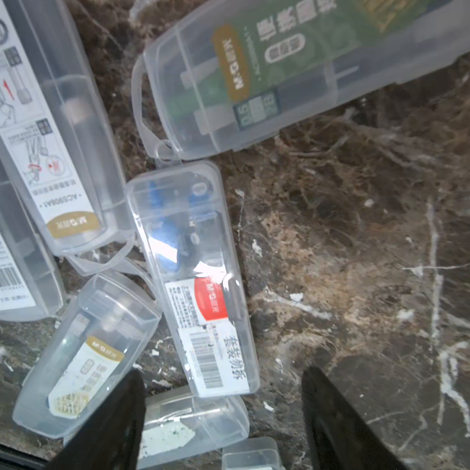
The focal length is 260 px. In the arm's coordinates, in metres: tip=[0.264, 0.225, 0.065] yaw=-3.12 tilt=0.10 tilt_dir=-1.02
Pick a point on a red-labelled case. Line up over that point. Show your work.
Red-labelled case: pixel (197, 292)
Where the gripper would land: (228, 311)
Error right in the picture ≈ -0.015 m
Error up in the picture ≈ 0.010 m
Picture right, in the arm's axes = (cos(yaw), sin(yaw)) = (cos(-3.12), sin(-3.12)) = (-1.000, -0.022)
Picture up, in the arm's axes = (-sin(yaw), cos(yaw)) = (0.022, -1.000)
Move = error right × picture right + error up × picture up = -0.015 × (-1.000, -0.022) + 0.010 × (0.022, -1.000) = (0.015, -0.010) m
Target = tip + move = (0.264, 0.225) + (0.015, -0.010) = (0.279, 0.215) m
Length of the move = √(0.015² + (-0.010)²) = 0.018 m
Already lined up (within 0.02 m)? 0.018 < 0.02, so yes
